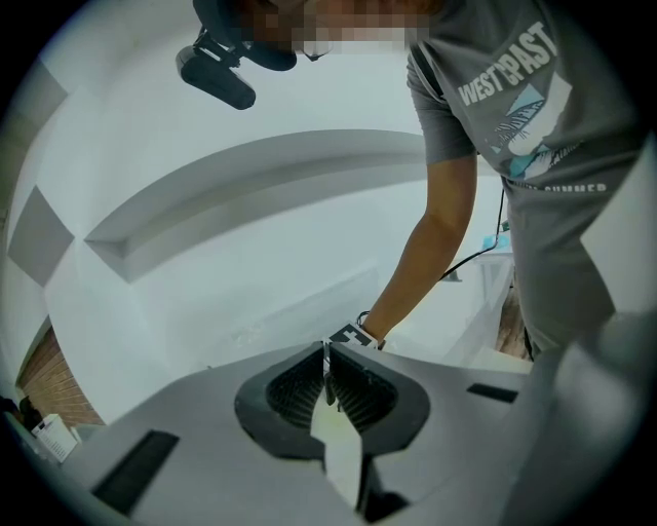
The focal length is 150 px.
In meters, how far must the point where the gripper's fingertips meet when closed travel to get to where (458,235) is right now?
0.259

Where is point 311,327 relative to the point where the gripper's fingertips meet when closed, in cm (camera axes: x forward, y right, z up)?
(37.8, -6.3, -15.6)

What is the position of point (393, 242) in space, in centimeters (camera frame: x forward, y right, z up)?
(60.2, 26.7, 8.5)

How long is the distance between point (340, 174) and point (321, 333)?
578 millimetres

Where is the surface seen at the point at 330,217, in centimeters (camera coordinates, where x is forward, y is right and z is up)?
(52.4, 0.6, 16.1)

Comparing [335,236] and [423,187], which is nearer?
[335,236]

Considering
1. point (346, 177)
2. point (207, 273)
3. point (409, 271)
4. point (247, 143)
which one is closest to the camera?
point (409, 271)

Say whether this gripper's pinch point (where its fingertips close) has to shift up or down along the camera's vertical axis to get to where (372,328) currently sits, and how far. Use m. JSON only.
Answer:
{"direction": "down", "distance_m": 0.071}

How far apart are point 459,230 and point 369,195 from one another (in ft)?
1.387

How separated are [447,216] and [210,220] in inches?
23.30

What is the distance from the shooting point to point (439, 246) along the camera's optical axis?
0.225m

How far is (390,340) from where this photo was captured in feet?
1.865

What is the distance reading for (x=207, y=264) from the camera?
403 millimetres

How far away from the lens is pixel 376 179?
586 millimetres

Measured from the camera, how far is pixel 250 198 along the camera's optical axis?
441 mm

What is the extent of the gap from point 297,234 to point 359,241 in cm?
22.6

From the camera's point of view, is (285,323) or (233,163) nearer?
(233,163)

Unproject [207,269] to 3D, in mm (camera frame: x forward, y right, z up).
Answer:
(402, -366, -18)

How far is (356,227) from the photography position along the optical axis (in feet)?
1.819

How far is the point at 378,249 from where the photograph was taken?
579mm

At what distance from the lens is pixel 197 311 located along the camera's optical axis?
388 mm

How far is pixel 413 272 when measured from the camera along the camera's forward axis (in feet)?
0.813

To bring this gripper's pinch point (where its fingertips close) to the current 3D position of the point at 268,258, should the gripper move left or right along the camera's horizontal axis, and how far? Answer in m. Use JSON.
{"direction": "left", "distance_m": 0.193}

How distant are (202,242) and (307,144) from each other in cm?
43.3

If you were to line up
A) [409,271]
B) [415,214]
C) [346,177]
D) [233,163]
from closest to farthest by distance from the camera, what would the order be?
[409,271]
[233,163]
[346,177]
[415,214]

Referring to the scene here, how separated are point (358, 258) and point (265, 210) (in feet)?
1.172

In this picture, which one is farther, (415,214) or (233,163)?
(415,214)
